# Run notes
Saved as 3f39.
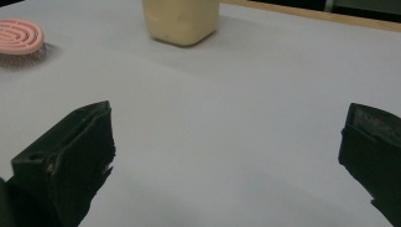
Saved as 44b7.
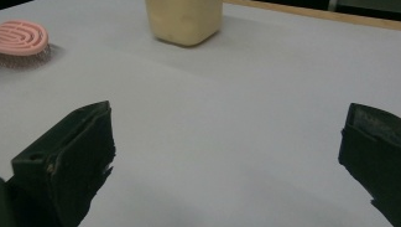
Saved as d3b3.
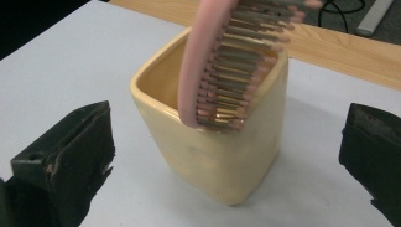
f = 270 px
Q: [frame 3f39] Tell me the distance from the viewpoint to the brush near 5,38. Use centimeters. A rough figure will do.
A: 32 cm
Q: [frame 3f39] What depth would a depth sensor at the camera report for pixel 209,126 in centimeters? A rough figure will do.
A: 23 cm
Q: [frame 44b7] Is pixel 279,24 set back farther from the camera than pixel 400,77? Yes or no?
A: Yes
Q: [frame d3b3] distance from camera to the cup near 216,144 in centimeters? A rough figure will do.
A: 14 cm
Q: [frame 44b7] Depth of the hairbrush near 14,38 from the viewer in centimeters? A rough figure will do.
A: 33 cm
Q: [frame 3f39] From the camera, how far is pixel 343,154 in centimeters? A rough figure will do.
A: 9 cm
